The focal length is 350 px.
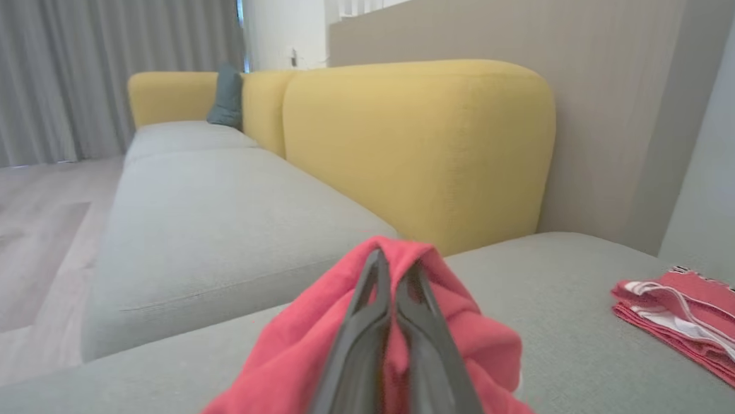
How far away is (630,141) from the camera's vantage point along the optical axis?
0.632m

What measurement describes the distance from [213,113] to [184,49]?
4.427 feet

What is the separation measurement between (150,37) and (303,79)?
98.15 inches

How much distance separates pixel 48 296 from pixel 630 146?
1.627 metres

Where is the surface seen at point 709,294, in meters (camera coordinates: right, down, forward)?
(0.410, 0.104, 0.368)

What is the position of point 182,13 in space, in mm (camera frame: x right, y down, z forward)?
(-1576, -1649, 3100)

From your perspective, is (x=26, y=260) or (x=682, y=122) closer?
(x=682, y=122)

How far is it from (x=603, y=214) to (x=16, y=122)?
384.5 centimetres

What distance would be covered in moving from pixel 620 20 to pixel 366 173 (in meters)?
0.617

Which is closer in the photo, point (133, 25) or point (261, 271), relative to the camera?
point (261, 271)

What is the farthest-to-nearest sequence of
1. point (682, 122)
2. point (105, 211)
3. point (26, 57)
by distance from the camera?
point (26, 57) > point (105, 211) > point (682, 122)

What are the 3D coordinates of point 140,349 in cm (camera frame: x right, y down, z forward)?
(-24.0, 15.1, 36.3)

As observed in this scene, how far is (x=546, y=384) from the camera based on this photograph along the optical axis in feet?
0.929

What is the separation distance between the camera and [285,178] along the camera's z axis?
1.049 m

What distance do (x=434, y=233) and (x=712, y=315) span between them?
0.448 metres

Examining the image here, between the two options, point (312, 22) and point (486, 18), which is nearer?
point (486, 18)

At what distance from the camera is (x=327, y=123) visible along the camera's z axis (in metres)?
1.114

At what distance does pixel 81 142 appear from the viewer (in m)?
2.991

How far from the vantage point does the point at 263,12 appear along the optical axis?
8.731ft

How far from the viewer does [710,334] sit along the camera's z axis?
31.0cm

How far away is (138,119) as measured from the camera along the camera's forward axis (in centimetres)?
242.7

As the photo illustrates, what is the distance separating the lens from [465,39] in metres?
0.973

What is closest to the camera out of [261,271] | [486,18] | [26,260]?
[261,271]
